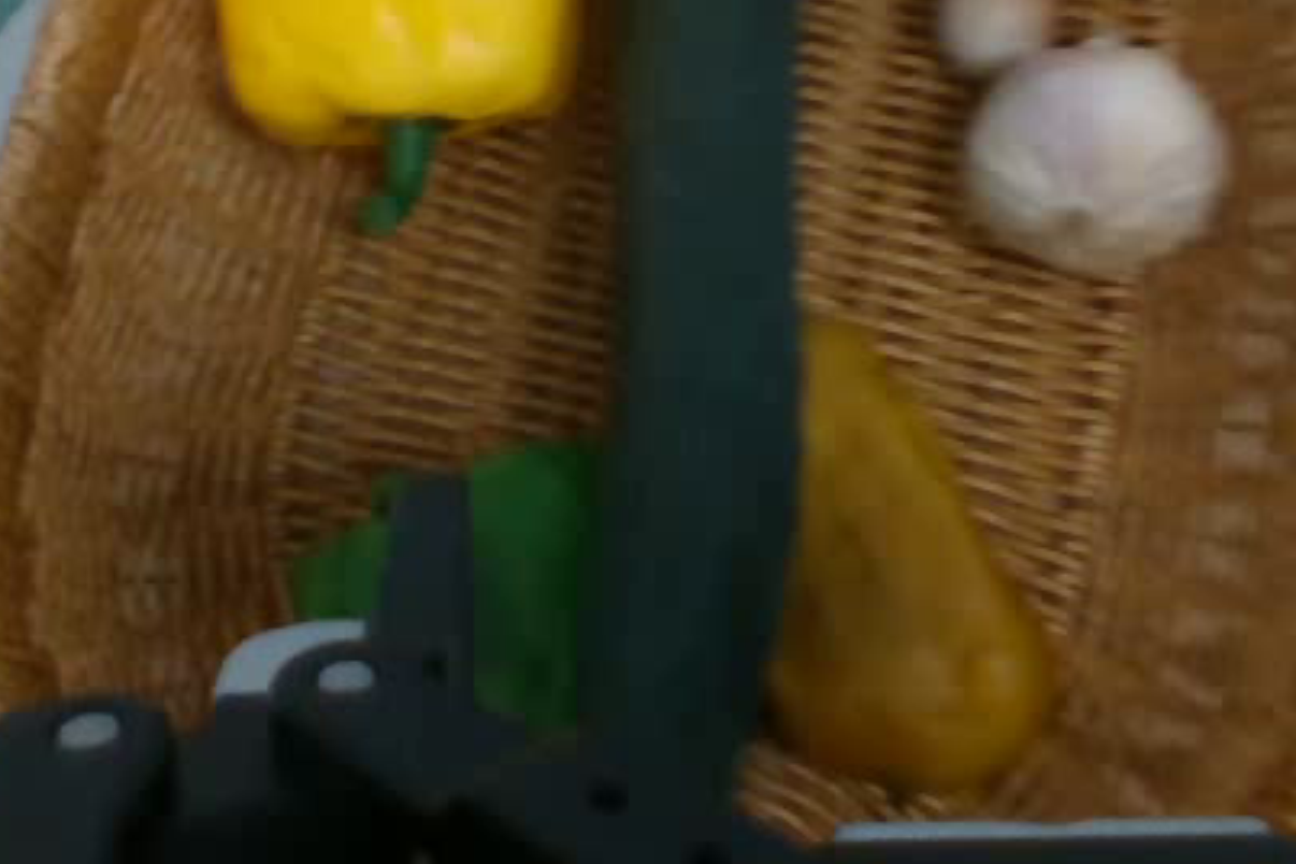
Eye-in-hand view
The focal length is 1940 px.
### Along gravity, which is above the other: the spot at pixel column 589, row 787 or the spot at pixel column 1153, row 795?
the spot at pixel column 589, row 787

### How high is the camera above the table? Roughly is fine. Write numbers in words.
forty centimetres

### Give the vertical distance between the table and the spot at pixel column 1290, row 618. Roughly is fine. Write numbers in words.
three centimetres

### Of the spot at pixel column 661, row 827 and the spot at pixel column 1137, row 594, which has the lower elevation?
the spot at pixel column 1137, row 594

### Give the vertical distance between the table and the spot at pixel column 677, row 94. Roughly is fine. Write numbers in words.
six centimetres

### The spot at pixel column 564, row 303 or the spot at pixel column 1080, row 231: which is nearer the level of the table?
the spot at pixel column 564, row 303

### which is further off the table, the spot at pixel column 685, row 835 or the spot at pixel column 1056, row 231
the spot at pixel column 685, row 835

